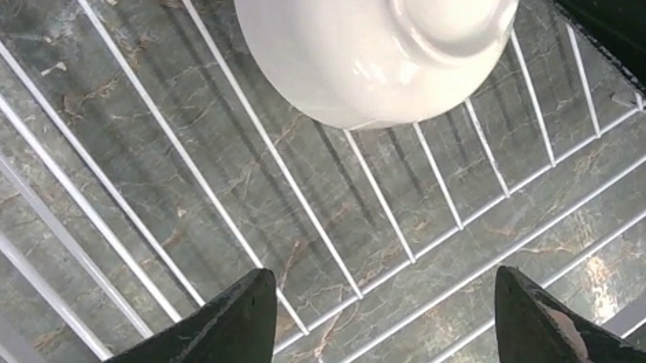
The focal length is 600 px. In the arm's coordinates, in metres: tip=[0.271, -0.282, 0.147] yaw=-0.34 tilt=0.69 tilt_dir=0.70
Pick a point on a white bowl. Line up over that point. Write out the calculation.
White bowl: pixel (375, 0)
Going straight down, the gripper lands at: (270, 163)
Gap right in the picture: about 0.017 m
Gap up in the picture: about 0.068 m
Picture right, in the arm's axes = (cos(yaw), sin(yaw)) = (cos(-0.34), sin(-0.34)) = (0.943, -0.333)
Picture up, in the arm's axes = (-sin(yaw), cos(yaw)) = (0.333, 0.943)
Move = gap right * picture right + gap up * picture up = 0.017 * (0.943, -0.333) + 0.068 * (0.333, 0.943) = (0.039, 0.058) m
Target = tip + move = (0.271, -0.282) + (0.039, 0.058) = (0.310, -0.224) m
Length of the move = sqrt(0.039^2 + 0.058^2) = 0.070 m
Lined up to begin with (within 0.02 m)? 0.070 >= 0.02, so no
